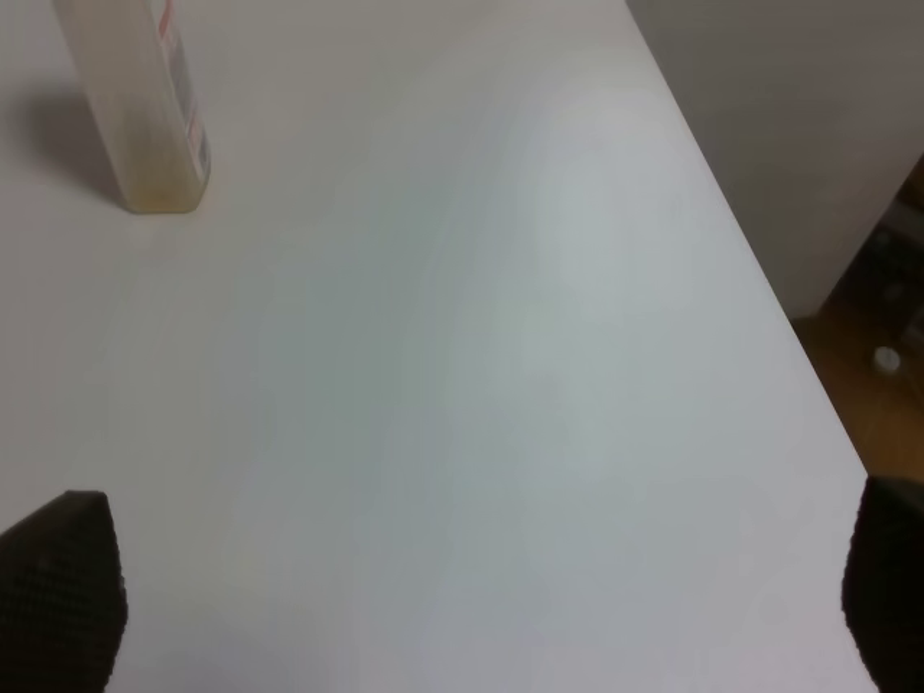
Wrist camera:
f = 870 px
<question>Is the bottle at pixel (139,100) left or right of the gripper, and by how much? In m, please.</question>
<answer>0.16 metres left</answer>
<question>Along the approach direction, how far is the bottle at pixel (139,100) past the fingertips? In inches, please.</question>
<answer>13 inches</answer>
